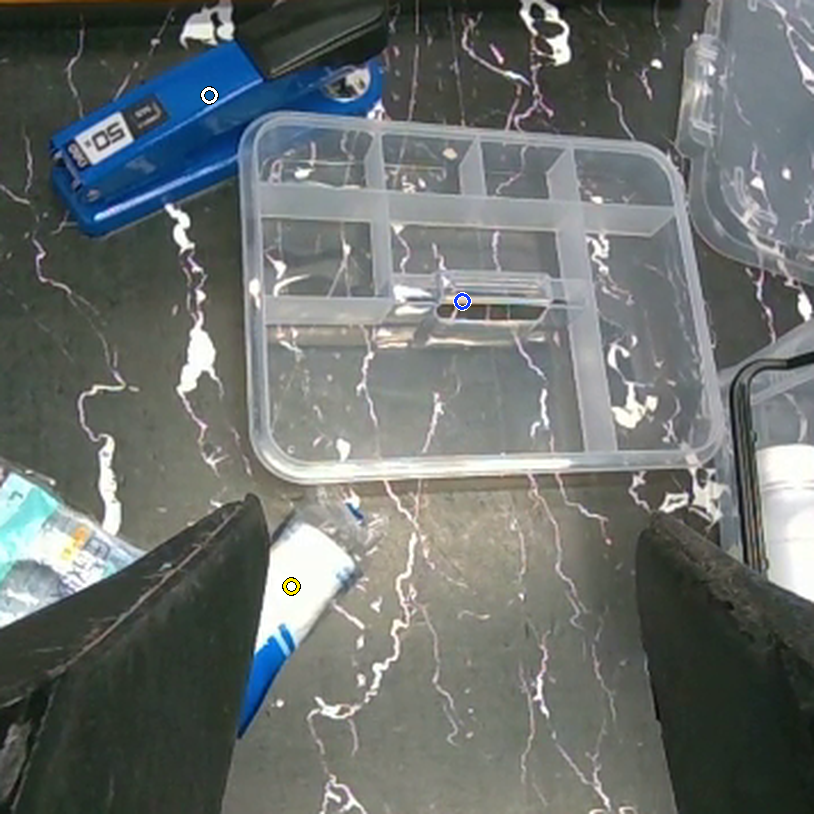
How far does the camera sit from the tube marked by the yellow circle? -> About 31.9 centimetres.
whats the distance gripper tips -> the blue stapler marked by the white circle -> About 25.7 centimetres.
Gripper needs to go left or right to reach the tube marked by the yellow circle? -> Left.
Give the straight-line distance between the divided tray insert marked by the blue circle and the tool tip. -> About 23.6 centimetres.
